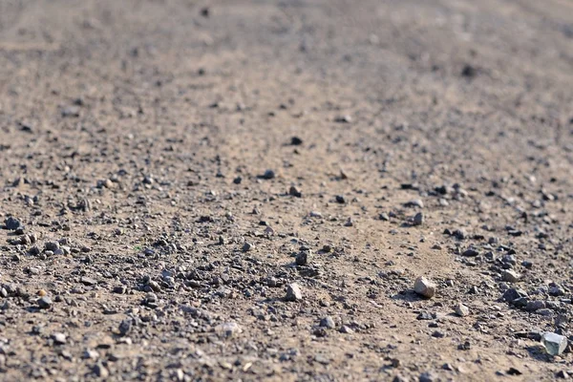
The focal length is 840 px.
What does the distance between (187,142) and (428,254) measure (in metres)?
2.99

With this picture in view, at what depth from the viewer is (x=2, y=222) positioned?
19.6 feet

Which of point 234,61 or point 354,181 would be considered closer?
point 354,181

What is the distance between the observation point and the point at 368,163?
326 inches

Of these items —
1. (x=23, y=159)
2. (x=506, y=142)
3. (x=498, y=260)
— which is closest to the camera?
(x=498, y=260)

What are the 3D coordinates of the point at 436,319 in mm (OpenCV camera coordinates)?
(932, 796, 5215)

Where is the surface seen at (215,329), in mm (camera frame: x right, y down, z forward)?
(-398, 777, 4707)

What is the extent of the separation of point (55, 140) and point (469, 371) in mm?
4939

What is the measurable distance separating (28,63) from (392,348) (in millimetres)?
7755

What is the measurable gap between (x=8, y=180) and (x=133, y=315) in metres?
2.70

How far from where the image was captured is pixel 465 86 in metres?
12.3

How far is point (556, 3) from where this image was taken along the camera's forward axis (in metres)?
22.7

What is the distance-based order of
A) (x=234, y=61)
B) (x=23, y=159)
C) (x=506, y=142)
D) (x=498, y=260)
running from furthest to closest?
(x=234, y=61) > (x=506, y=142) > (x=23, y=159) > (x=498, y=260)

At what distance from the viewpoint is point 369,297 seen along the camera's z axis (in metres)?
5.41

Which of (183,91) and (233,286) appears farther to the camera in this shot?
(183,91)

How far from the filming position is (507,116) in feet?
36.4

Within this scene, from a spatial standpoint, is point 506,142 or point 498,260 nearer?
point 498,260

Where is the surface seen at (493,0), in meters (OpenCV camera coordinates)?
(5.22, -4.81, 21.27)

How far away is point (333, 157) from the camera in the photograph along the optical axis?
834 cm

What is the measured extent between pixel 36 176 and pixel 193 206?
1440mm

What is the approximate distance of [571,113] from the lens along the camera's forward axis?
39.7 feet

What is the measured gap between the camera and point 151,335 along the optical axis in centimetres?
458

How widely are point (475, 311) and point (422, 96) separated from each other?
6.25 m
